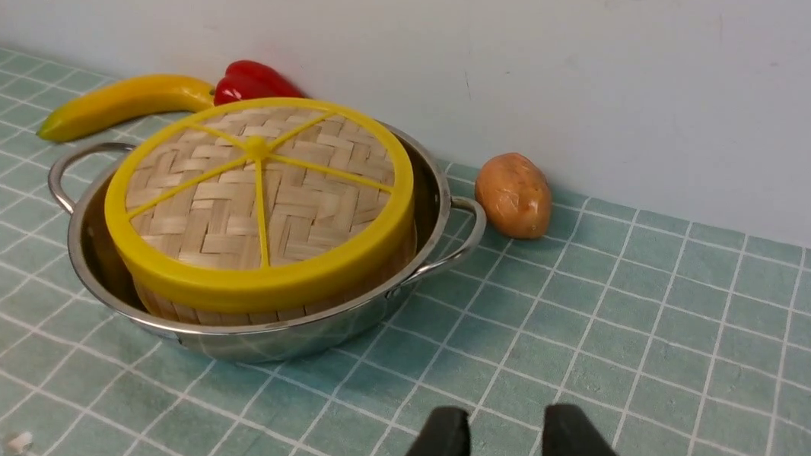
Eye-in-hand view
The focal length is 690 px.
distance from camera to the lid (mm): 490
width of the lid (mm): 216
camera depth of the pot (mm): 460
estimated 3D distance, the lid at pixel 258,203 to the pot at pixel 284,340 (mm): 103
